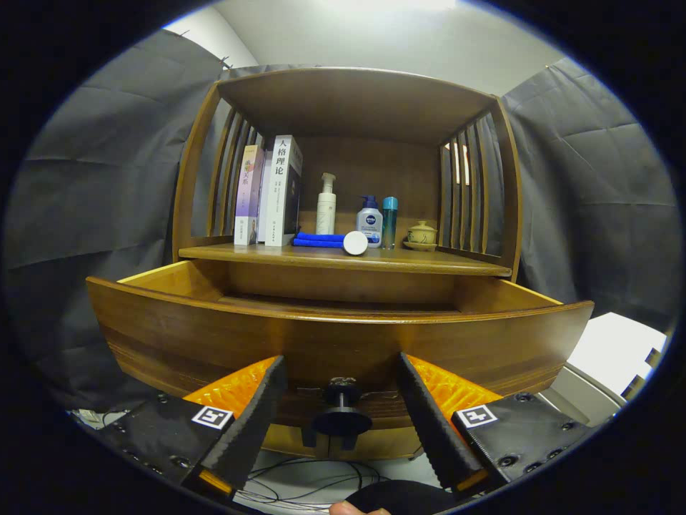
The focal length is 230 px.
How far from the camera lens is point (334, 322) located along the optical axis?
0.442 ft

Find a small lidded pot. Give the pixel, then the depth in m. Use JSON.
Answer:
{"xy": [422, 234], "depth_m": 0.543}

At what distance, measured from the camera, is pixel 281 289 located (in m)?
0.441

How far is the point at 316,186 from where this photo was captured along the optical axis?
62.2 cm

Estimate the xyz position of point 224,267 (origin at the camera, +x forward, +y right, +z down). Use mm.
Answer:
(415, -230, 21)

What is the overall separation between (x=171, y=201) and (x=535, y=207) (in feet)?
5.284

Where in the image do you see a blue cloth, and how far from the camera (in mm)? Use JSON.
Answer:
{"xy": [318, 243], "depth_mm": 471}

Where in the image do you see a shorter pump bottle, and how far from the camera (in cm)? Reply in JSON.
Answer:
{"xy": [369, 222], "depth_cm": 53.0}

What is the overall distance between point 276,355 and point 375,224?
442 millimetres

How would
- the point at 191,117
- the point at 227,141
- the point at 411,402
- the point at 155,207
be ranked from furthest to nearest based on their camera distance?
the point at 191,117
the point at 155,207
the point at 227,141
the point at 411,402

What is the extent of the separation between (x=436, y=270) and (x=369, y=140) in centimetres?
52.3

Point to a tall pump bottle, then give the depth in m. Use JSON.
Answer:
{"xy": [326, 205], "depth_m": 0.528}

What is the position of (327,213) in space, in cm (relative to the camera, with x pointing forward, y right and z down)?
(53.0, -3.5, -11.6)

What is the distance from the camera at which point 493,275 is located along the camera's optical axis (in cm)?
30.4

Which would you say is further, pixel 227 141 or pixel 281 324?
pixel 227 141

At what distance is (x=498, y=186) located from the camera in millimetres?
1032

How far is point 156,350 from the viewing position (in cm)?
13.8

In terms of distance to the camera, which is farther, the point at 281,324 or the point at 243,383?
the point at 281,324

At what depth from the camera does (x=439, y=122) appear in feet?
1.449

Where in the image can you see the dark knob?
(340, 411)

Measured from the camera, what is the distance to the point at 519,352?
0.142 m

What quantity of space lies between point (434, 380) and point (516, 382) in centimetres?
13.9
